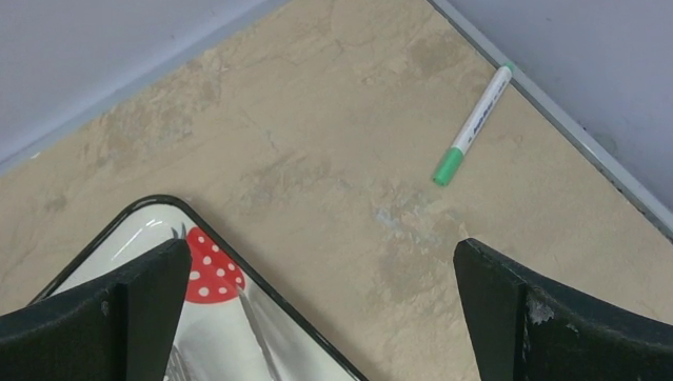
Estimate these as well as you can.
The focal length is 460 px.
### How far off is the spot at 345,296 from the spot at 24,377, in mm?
284 millimeters.

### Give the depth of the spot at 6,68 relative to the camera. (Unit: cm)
40.1 centimeters.

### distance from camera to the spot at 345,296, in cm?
34.0 centimeters.

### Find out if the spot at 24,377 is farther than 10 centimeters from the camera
No.

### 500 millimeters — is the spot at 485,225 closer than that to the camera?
Yes.

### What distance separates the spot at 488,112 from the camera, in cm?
37.5 centimeters.

